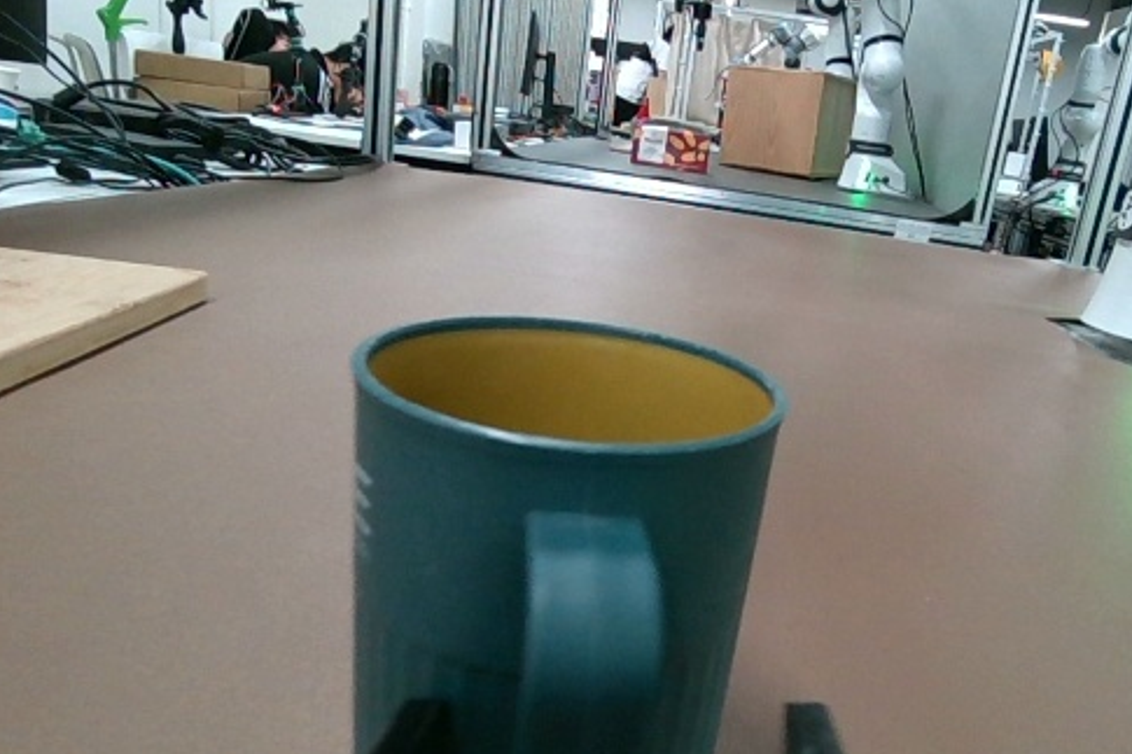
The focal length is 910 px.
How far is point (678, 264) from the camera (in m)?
0.92
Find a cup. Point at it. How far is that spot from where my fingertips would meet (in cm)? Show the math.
Where the fingertips would meet: pixel (615, 739), depth ≈ 16.4 cm
Cup: pixel (563, 475), depth ≈ 12.9 cm
Ahead = object depth − fingertip depth = 12.9 − 16.4 = -3.5 cm
Right of the fingertips ≈ -0.5 cm
Down from the fingertips ≈ -5.1 cm
Straight-line distance = √(ahead² + right² + down²) = √((-3.5)² + (-0.5)² + (-5.1)²) = 6.2 cm
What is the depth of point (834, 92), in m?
2.75
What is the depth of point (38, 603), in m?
0.23
